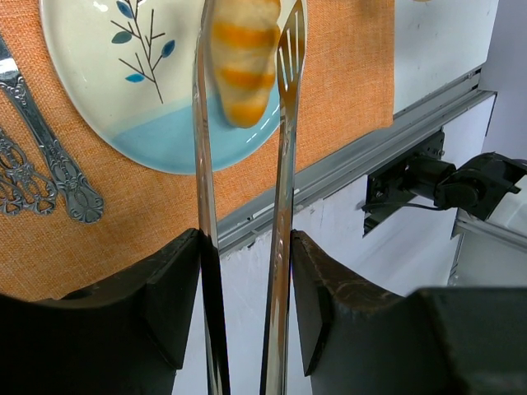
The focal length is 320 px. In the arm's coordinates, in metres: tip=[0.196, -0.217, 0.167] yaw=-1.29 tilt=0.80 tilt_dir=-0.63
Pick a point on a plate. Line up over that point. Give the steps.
Plate: at (121, 53)
Spot straight below the gripper: (140, 164)
Offset right in the image ≈ 0.000 m
Offset up in the image ≈ 0.078 m
Image right, in the arm's axes = (cos(yaw), sin(yaw)) = (cos(-1.29), sin(-1.29)) = (0.277, -0.961)
Image up, in the arm's axes = (-sin(yaw), cos(yaw)) = (0.961, 0.277)
Move = offset right × image right + offset up × image up = 0.000 × (0.277, -0.961) + 0.078 × (0.961, 0.277) = (0.075, 0.022) m
New position = tip + move = (0.196, -0.217) + (0.075, 0.022) = (0.271, -0.195) m
Distance to move = √(0.075² + 0.022²) = 0.078 m
Lined up before moving (within 0.02 m)? 0.078 ≥ 0.02, so no
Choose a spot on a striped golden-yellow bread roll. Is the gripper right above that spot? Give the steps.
Striped golden-yellow bread roll: at (244, 29)
Spot straight below the gripper: (140, 164)
Offset right in the image ≈ 0.072 m
Offset up in the image ≈ 0.093 m
Image right, in the arm's axes = (cos(yaw), sin(yaw)) = (cos(-1.29), sin(-1.29)) = (0.277, -0.961)
Image up, in the arm's axes = (-sin(yaw), cos(yaw)) = (0.961, 0.277)
Move = offset right × image right + offset up × image up = 0.072 × (0.277, -0.961) + 0.093 × (0.961, 0.277) = (0.109, -0.043) m
New position = tip + move = (0.196, -0.217) + (0.109, -0.043) = (0.305, -0.260) m
Distance to move = √(0.109² + (-0.043)²) = 0.117 m
Lined up (within 0.02 m)? 0.117 ≥ 0.02, so no
